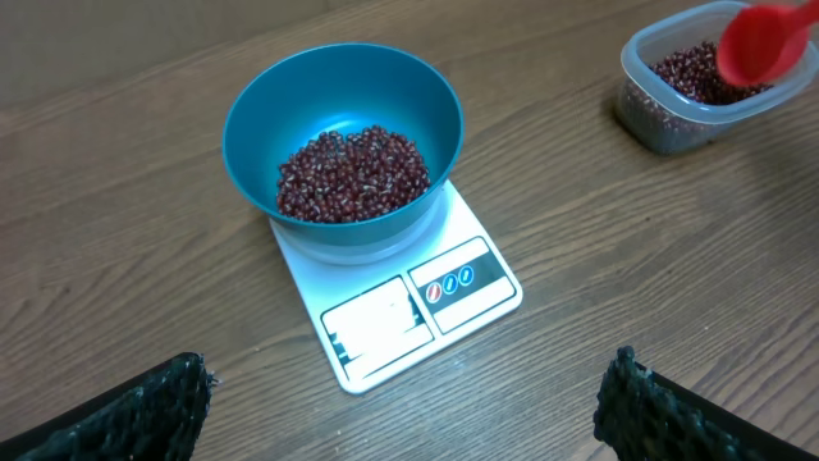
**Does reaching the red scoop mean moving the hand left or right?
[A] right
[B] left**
A

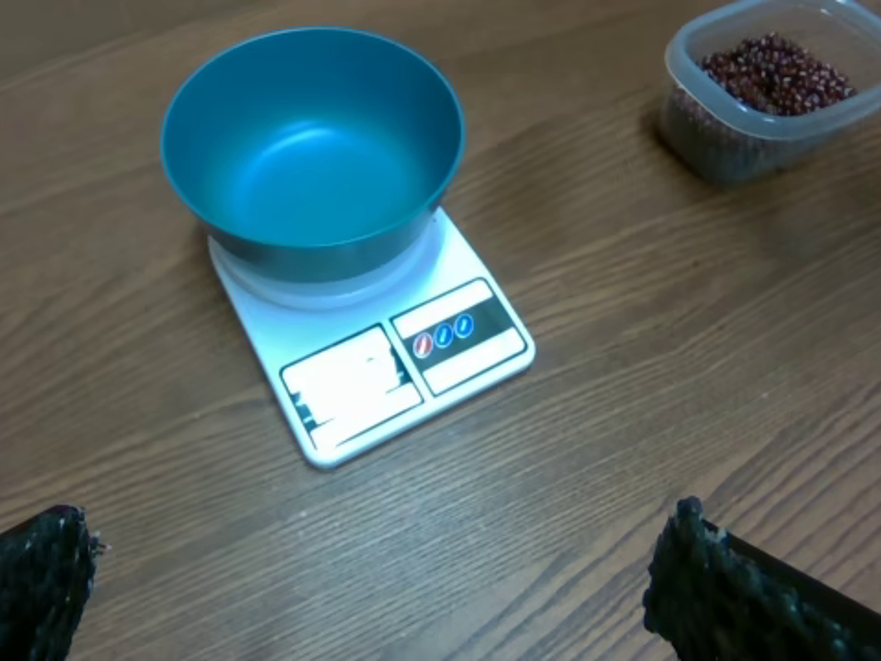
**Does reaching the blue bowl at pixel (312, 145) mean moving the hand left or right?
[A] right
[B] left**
B

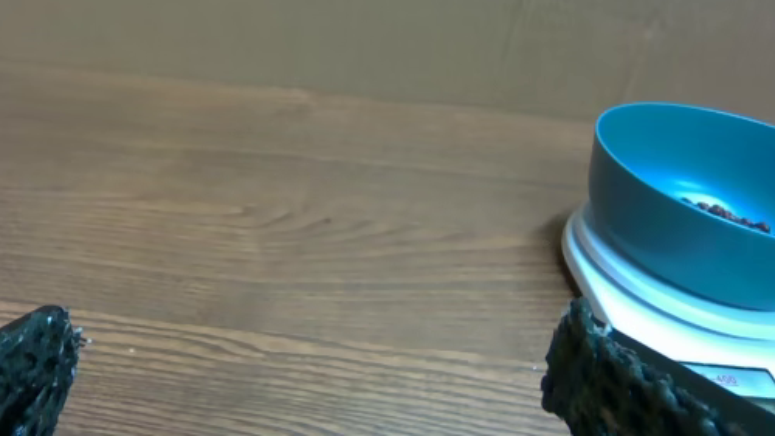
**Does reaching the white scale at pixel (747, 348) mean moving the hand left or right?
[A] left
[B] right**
B

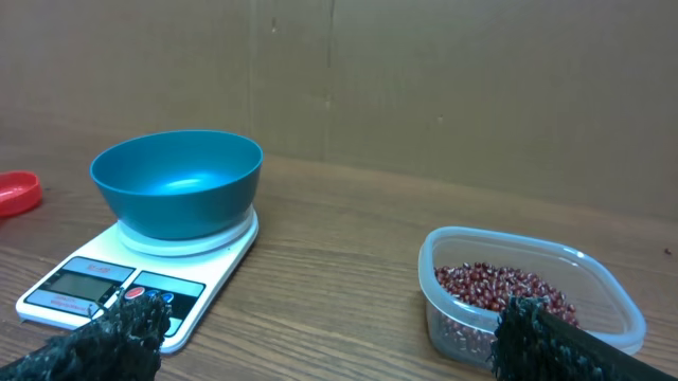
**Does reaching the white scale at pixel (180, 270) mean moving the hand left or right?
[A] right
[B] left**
B

